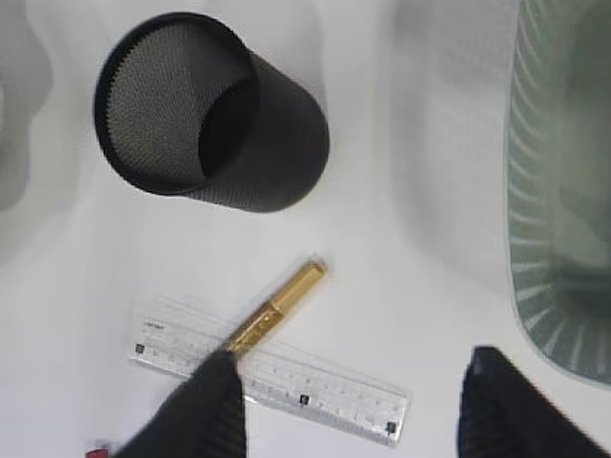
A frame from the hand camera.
Seen from the camera, the spot at x=496, y=143 lies at a depth of 0.375 m.
Of the spot at x=54, y=417 and the basket located at x=535, y=175, the one in front from the camera's view is the basket located at x=535, y=175.
The camera sees the spot at x=551, y=110 at a depth of 0.362 m.
The distance between the camera and the spot at x=266, y=188 comes out to 0.365 m.
The spot at x=451, y=435 sits 0.375 m from the camera.
Straight-line distance, the basket located at x=535, y=175 to the spot at x=451, y=435: 0.143 m.
The camera is separated from the spot at x=455, y=98 by 0.384 m.
The distance between the lens and the spot at x=305, y=203 is 0.413 m.
